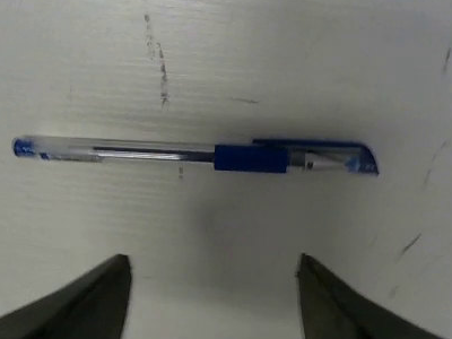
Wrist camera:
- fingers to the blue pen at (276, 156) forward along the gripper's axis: 4.7 centimetres.
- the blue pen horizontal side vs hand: Right.
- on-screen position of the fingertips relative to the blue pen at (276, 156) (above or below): Below.
